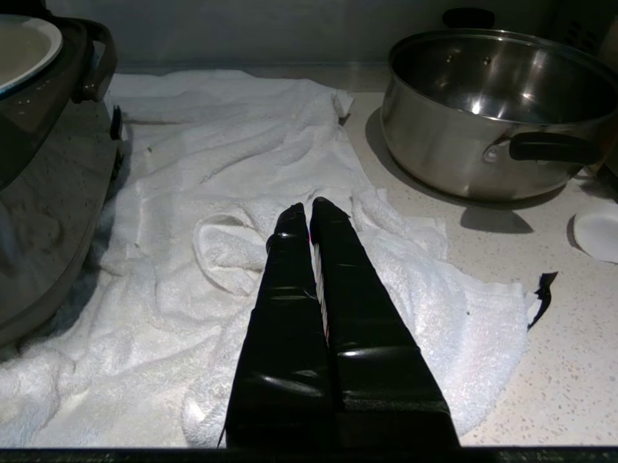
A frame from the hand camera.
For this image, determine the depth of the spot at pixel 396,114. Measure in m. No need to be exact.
0.48 meters.
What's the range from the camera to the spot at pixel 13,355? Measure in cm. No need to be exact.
30 centimeters.
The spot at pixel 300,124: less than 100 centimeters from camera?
Yes.
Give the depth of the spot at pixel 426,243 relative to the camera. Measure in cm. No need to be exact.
42 centimeters.
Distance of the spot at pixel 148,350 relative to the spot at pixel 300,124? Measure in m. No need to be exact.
0.35 meters.
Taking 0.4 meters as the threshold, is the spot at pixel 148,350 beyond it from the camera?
No.
